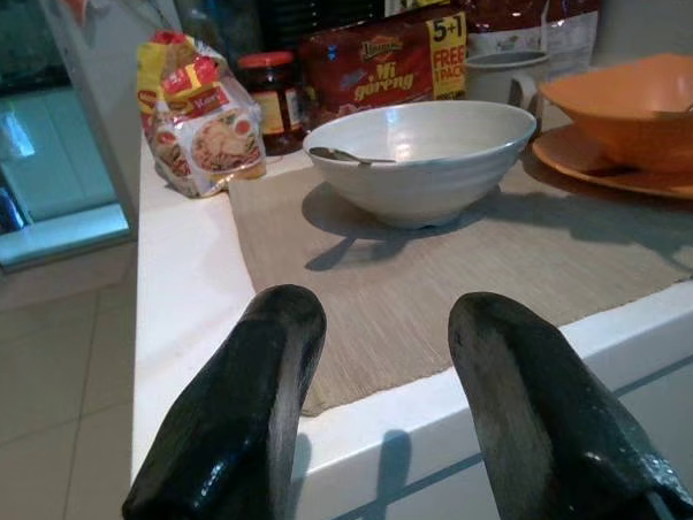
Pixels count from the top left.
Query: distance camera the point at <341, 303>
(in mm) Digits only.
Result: 271
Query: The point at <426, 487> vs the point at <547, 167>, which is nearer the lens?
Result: point at <426, 487>
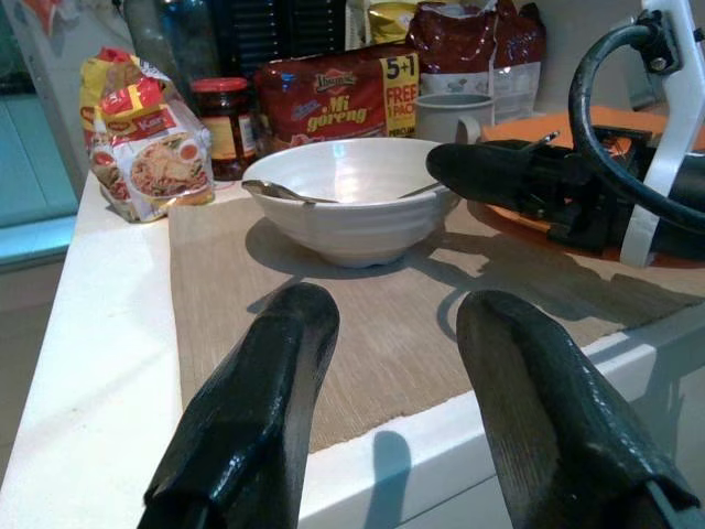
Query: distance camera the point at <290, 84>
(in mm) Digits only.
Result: 465
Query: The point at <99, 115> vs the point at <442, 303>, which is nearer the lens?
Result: point at <442, 303>
